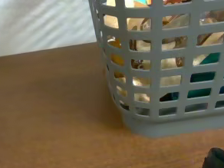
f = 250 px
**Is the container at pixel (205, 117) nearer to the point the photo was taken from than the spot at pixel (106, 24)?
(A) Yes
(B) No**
B

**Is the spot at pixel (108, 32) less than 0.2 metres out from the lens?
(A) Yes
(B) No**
B

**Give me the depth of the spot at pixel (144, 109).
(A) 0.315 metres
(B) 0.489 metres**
A

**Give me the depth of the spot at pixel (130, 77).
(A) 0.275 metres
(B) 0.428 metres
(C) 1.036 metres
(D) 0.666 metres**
A

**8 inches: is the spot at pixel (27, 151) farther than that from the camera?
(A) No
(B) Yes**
B

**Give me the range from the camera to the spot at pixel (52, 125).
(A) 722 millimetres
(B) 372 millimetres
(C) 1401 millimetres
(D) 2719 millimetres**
B

